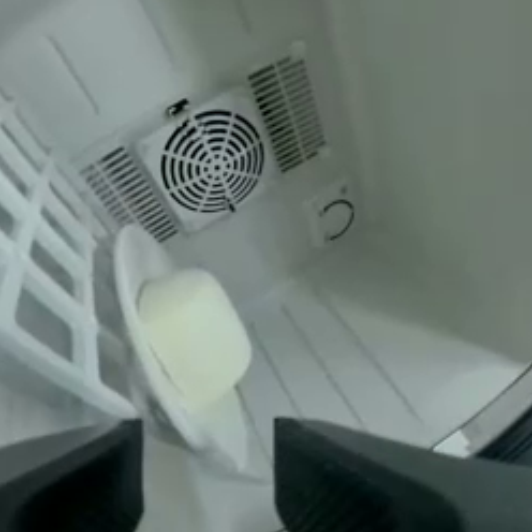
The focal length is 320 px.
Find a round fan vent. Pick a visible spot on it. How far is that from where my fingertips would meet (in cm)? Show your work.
Where the fingertips would meet: at (243, 409), depth ≈ 11.0 cm
Round fan vent: at (213, 155), depth ≈ 22.3 cm
Forward = object depth - fingertip depth = 22.3 - 11.0 = 11.3 cm
Right of the fingertips ≈ -1.4 cm
Down from the fingertips ≈ -12.8 cm
Total distance = sqrt(forward^2 + right^2 + down^2) = sqrt(11.3^2 + (-1.4)^2 + (-12.8)^2) = 17.1 cm
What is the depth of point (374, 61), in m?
0.195
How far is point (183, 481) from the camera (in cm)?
24.3
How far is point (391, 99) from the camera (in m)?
0.204
